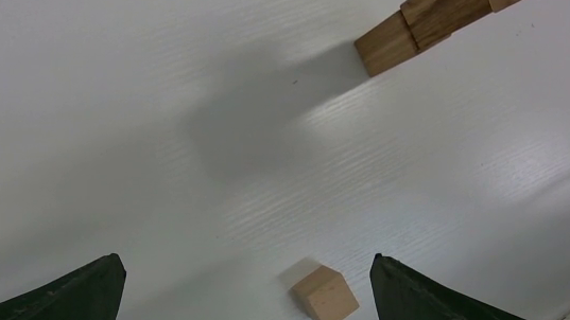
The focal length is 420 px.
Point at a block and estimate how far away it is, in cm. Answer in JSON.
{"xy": [327, 298], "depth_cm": 28.2}
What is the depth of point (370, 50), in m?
0.296
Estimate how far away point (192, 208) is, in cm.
28.3
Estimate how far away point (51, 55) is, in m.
0.255
